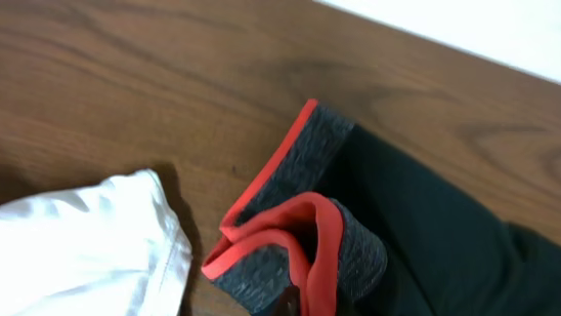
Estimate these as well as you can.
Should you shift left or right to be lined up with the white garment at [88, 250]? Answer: Left
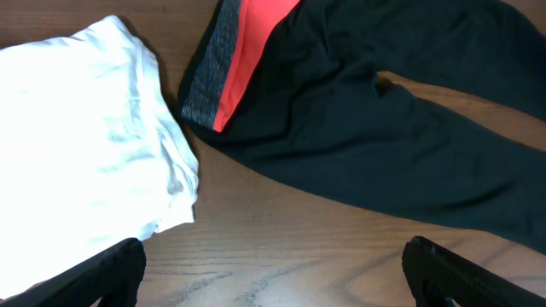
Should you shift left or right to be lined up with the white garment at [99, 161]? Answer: Left
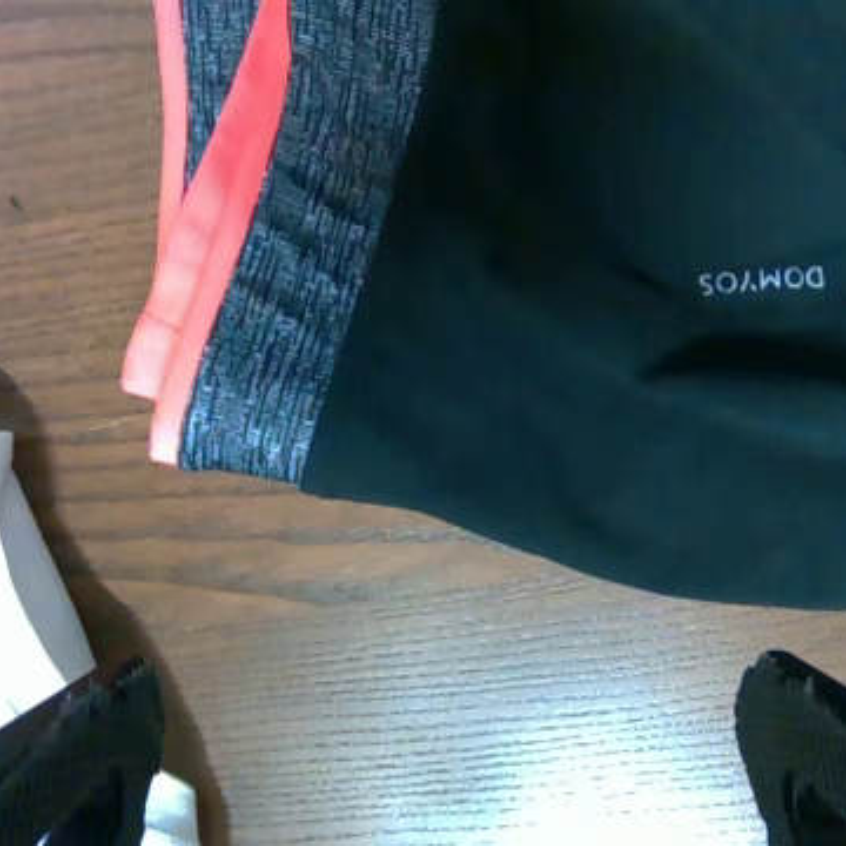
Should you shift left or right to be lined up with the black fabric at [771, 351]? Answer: Right
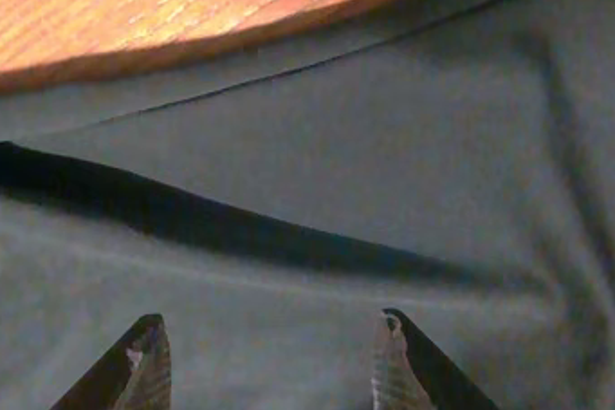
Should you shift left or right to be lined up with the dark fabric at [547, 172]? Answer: Right
